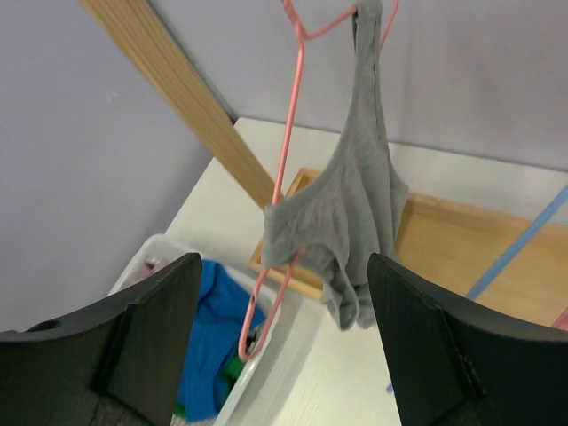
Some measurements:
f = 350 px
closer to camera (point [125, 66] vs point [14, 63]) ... point [14, 63]
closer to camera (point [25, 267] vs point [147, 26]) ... point [147, 26]
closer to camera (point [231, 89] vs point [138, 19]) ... point [138, 19]
